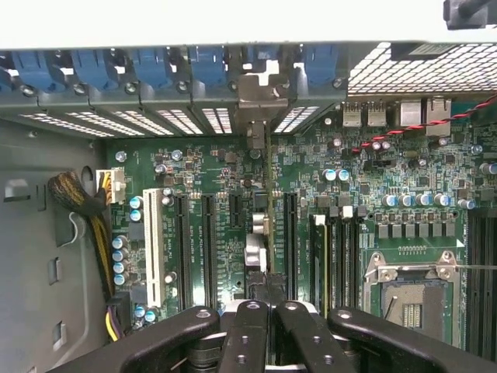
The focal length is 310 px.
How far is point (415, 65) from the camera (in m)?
0.143
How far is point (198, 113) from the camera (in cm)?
14.5
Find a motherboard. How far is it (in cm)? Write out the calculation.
Location: (366, 228)
Endpoints: (113, 236), (480, 227)
Apparent size = √((480 - 113)² + (236 - 227)²) = 367 px
Real size ≈ 28.2 cm
Depth = focal length × real size / apparent size = 310 × 28.2 / 367 = 23.8 cm
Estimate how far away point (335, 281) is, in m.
0.233
